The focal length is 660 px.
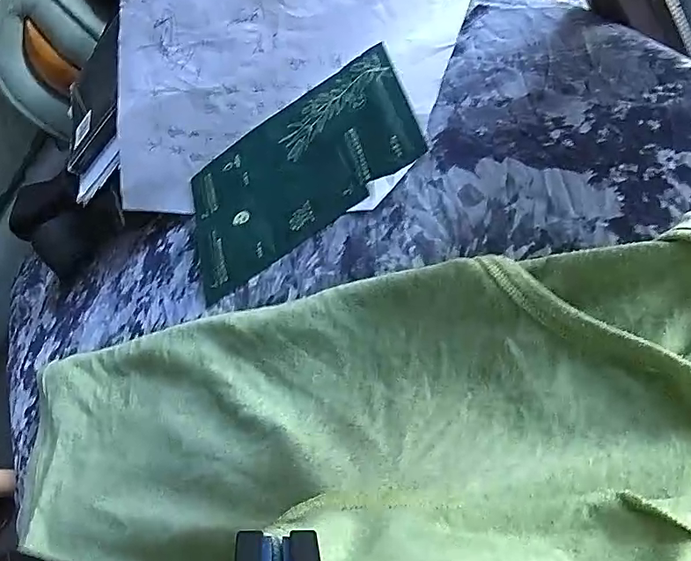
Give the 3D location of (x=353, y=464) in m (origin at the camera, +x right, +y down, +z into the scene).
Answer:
(0.005, 0.093, 0.323)

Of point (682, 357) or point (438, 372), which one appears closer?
point (682, 357)

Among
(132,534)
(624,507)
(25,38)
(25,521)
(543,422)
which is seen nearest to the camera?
(624,507)

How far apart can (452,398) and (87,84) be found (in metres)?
0.52

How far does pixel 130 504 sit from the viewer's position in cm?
41.6

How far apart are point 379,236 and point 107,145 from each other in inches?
12.46

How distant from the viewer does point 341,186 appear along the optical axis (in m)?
0.43

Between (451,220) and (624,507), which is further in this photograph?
(451,220)

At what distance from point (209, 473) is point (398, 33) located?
0.33m

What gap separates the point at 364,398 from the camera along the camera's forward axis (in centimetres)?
33.7

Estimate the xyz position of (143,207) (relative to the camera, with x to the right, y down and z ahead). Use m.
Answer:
(-0.175, -0.067, 0.554)

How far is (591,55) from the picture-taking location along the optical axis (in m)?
0.34

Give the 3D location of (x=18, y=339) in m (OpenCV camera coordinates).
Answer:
(-0.382, 0.061, 0.701)

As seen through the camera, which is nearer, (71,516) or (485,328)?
(485,328)

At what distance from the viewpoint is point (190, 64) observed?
506mm

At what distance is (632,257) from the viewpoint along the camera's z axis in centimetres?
25.8

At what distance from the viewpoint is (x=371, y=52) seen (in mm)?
467

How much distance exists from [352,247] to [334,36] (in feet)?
0.60

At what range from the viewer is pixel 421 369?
0.32m

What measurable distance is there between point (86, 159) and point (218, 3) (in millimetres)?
206

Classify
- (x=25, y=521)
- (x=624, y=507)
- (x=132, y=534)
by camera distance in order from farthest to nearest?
1. (x=25, y=521)
2. (x=132, y=534)
3. (x=624, y=507)

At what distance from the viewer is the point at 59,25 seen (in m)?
0.77

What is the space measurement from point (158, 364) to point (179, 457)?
79mm
